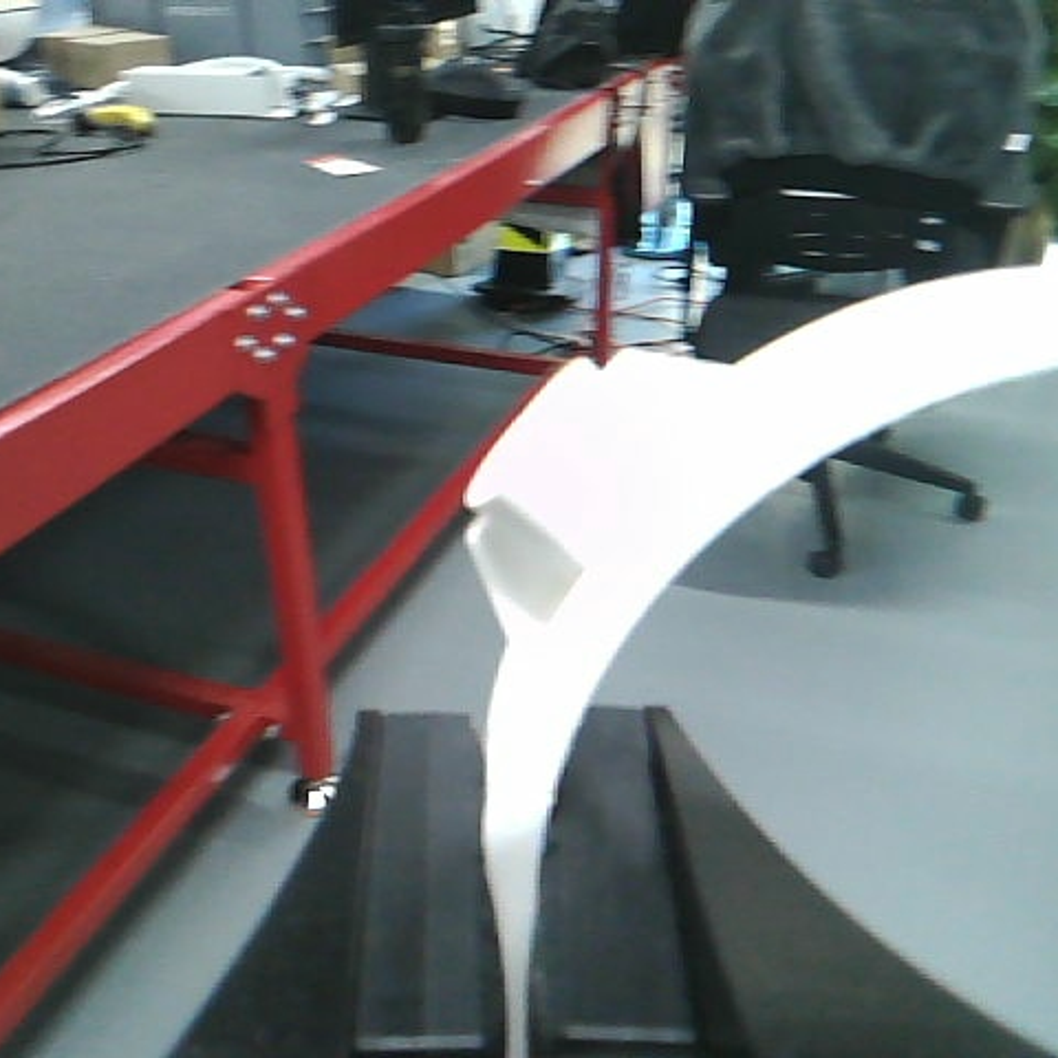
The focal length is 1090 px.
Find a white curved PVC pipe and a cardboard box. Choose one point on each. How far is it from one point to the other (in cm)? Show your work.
White curved PVC pipe: at (635, 457), depth ≈ 10.7 cm
Cardboard box: at (87, 56), depth ≈ 221.6 cm
Offset in the image plane ≈ 124.3 cm
Depth offset = 221.6 - 10.7 = 210.9 cm
Distance = √(offset in the image plane² + depth offset²) = √(124.3² + 210.9²) = 244.8 cm
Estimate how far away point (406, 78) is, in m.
1.72
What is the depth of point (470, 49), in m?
2.50
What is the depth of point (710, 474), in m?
0.10
